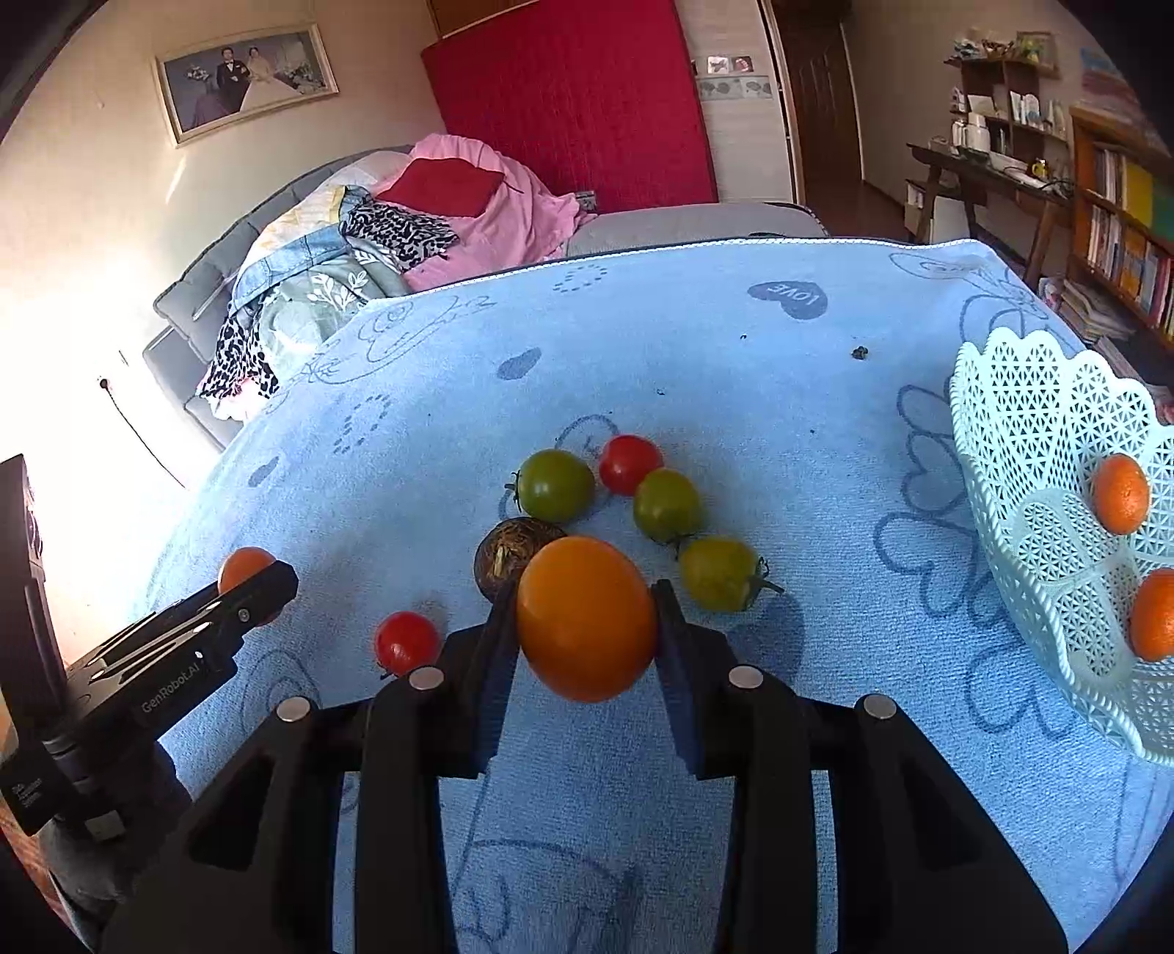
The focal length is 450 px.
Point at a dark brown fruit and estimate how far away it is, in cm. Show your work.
Position in the image: (507, 548)
Edges: (475, 580), (542, 520)
Span in the image = √((542 - 475)² + (580 - 520)²) = 90 px
True span ≈ 3.7 cm
Distance = focal length × true span / span in the image = 450 × 3.7 / 90 = 18.5 cm
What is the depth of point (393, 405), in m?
0.32
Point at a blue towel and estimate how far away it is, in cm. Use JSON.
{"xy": [373, 472], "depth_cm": 26.9}
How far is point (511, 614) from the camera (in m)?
0.11
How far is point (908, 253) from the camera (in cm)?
32.8
